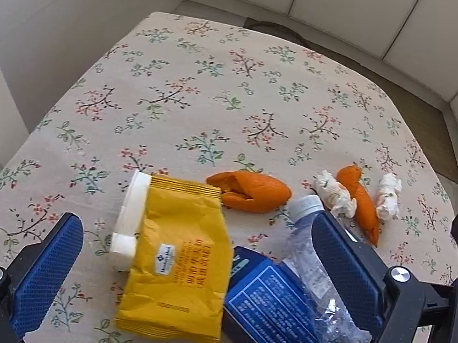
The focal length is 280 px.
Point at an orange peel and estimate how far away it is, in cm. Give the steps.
Location: (251, 191)
Endpoints: (244, 212), (251, 171)
Apparent size = √((251 - 244)² + (212 - 171)²) = 42 px
Physical size ≈ 4.1 cm
Depth = focal length · physical size / apparent size = 280 · 4.1 / 42 = 27.3 cm
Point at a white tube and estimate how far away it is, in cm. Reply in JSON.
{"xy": [132, 204], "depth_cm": 22.0}
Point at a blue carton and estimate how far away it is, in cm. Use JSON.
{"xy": [272, 320], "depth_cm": 18.1}
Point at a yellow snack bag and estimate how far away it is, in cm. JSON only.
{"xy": [181, 269], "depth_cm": 19.7}
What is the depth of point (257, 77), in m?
0.39
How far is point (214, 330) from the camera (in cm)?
16.5
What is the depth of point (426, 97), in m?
0.92
